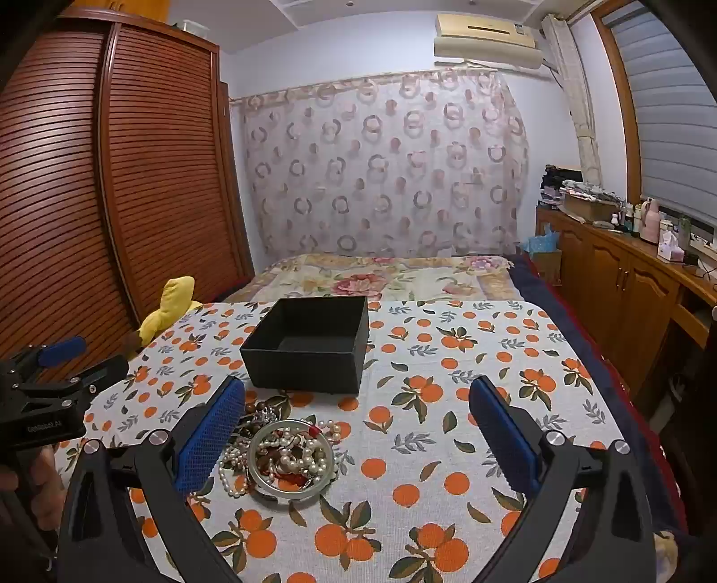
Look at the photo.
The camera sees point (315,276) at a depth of 1.40 m.
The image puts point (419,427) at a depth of 0.24 m.
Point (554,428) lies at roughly 0.20 m from the camera.
